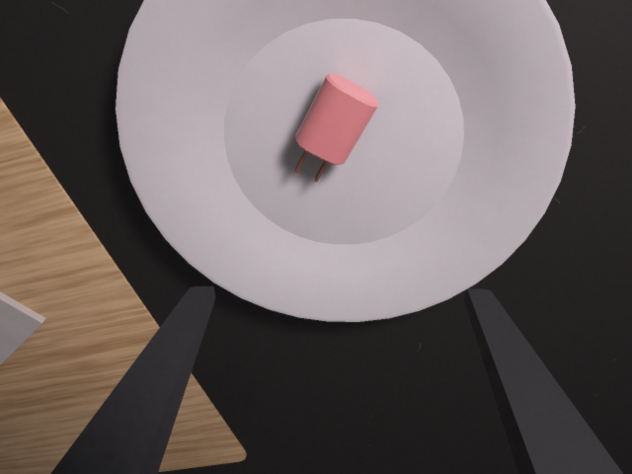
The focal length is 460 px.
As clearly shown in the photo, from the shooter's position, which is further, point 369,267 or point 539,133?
point 369,267

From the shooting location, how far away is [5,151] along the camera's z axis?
11.32 inches

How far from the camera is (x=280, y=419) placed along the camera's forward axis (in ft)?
1.418

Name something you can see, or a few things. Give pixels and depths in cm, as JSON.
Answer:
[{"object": "plate", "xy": [405, 179], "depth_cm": 27.7}, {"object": "plug", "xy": [335, 120], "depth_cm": 23.7}]

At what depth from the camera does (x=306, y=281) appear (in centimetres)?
31.5

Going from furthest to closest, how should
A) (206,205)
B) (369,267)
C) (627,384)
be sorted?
(627,384)
(369,267)
(206,205)

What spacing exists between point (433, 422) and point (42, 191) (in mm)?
367

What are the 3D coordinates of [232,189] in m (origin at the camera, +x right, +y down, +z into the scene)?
(-0.051, -0.030, 0.288)

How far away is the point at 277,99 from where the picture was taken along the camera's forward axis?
0.255m

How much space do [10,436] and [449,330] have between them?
44.1cm

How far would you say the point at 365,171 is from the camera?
0.906 ft

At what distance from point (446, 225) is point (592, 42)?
12.4cm

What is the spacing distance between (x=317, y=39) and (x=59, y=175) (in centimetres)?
18.4

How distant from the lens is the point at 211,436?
452 mm

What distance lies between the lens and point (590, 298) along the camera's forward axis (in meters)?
0.326

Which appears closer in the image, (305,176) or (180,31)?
(180,31)

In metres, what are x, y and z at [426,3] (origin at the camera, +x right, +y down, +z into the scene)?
(0.053, -0.112, 0.217)

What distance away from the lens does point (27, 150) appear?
28.6 cm
